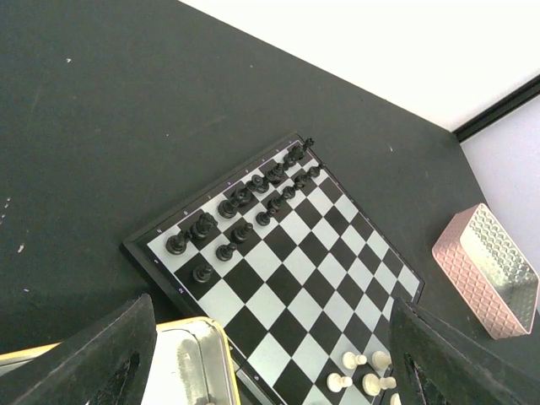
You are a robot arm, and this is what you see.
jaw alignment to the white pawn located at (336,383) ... right: 0.058 m, down: 0.211 m
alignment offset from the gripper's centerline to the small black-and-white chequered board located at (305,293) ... right: 0.031 m, down: 0.157 m
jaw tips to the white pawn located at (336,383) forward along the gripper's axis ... 0.133 m
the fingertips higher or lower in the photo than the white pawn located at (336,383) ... higher
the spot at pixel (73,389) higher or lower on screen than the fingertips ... lower
